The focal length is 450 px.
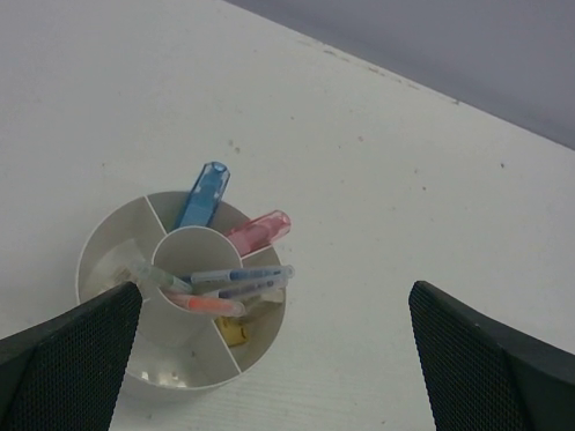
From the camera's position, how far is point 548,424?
0.070 metres

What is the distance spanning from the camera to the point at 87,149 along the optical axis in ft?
1.434

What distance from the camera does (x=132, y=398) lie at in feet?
1.145

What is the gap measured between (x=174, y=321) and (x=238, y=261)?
0.059 m

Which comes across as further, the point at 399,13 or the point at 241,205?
the point at 399,13

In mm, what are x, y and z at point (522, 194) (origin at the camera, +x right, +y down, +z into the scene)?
(365, -32, 693)

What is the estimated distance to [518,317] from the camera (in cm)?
56.0

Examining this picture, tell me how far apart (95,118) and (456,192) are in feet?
1.533

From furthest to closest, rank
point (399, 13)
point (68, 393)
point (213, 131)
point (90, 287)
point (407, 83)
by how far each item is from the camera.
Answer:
1. point (407, 83)
2. point (399, 13)
3. point (213, 131)
4. point (90, 287)
5. point (68, 393)

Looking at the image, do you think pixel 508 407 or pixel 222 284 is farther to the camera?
pixel 222 284

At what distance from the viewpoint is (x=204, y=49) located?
0.563 metres

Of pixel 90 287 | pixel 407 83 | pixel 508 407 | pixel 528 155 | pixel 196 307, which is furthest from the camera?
pixel 528 155

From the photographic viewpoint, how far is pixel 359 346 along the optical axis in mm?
452

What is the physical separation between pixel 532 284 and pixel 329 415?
0.369m

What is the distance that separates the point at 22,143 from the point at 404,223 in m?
0.420

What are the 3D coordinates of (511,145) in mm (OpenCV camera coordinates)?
(373, -117, 745)

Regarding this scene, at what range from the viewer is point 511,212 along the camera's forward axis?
66.1 cm

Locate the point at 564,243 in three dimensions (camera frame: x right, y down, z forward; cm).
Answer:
(42.4, 4.3, 67.9)

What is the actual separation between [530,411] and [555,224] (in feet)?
2.379

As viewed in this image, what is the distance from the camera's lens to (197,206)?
34.3 centimetres

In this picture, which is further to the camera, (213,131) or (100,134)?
(213,131)

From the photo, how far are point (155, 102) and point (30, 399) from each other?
448mm

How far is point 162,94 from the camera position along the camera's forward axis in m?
0.506
